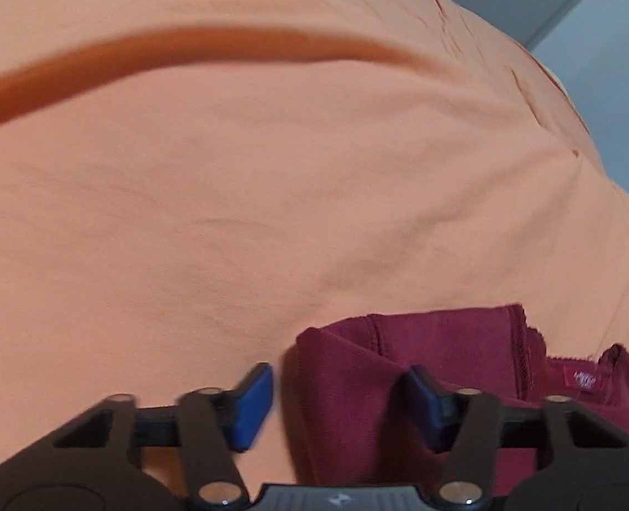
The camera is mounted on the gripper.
<question>The dark red long-sleeved shirt at (448,340) is how far from the camera, in mm? It may not be in the frame, in which case answer "absent".</question>
<answer>179</answer>
<question>Can you see the orange bed cover?</question>
<answer>yes</answer>
<question>How far into the scene is pixel (493,254), counting from the camera, in mm?</question>
<answer>268</answer>
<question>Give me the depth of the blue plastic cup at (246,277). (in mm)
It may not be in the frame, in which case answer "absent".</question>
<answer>absent</answer>
